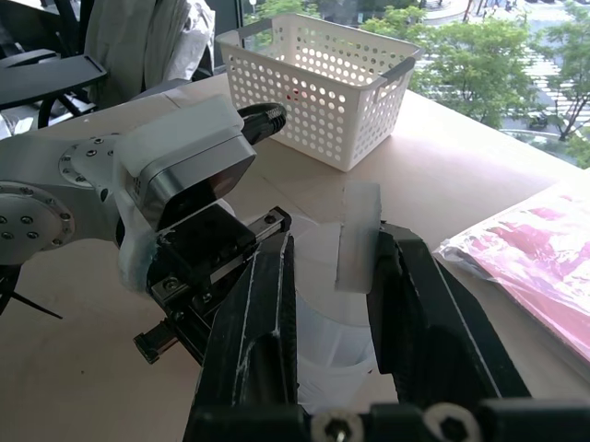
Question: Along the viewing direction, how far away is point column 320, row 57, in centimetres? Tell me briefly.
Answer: Along the camera's viewing axis, point column 320, row 57 is 62.4 centimetres out.

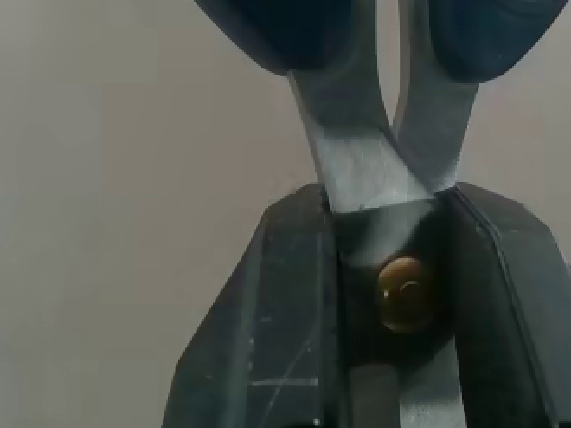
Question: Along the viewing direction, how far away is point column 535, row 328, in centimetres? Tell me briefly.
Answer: Along the camera's viewing axis, point column 535, row 328 is 6.3 centimetres out.

